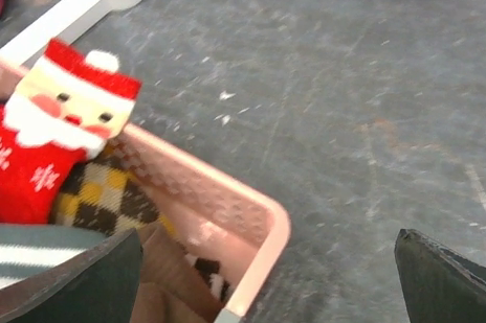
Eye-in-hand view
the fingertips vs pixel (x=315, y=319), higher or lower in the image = Higher.
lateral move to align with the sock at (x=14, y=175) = Left by 147 millimetres.
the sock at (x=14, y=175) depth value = 259 millimetres.
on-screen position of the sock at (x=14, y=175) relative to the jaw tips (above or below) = Above.
